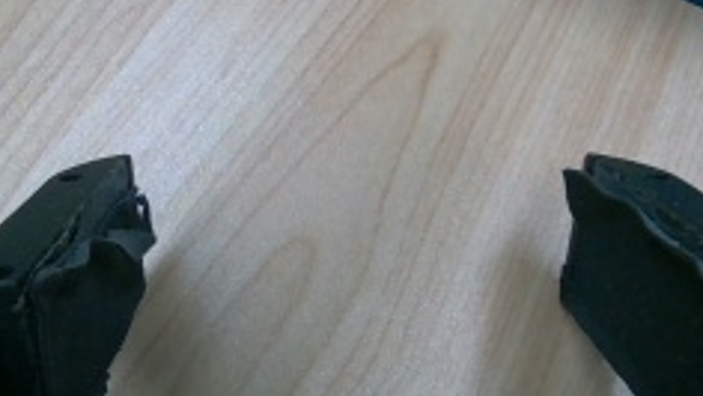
| the surface at [588, 281] distance to camera | 0.089 meters |
| the surface at [159, 320] distance to camera | 0.099 meters |
| the surface at [147, 367] distance to camera | 0.096 meters |
| the surface at [549, 221] distance to camera | 0.111 meters |
